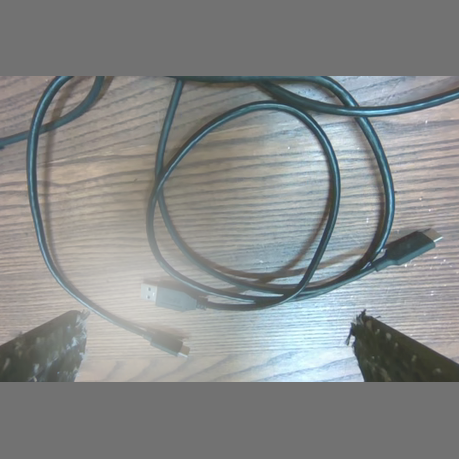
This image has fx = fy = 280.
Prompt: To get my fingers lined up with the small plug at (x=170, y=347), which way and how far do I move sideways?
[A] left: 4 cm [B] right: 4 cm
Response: [A] left: 4 cm

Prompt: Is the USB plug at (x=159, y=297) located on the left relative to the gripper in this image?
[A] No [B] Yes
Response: [B] Yes

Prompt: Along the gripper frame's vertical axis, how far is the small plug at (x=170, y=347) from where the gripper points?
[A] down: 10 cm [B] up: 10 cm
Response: [A] down: 10 cm

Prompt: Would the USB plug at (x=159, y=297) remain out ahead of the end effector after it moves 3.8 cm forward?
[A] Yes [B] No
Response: [A] Yes

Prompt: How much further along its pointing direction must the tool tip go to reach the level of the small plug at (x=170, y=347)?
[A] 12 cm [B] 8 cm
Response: [B] 8 cm

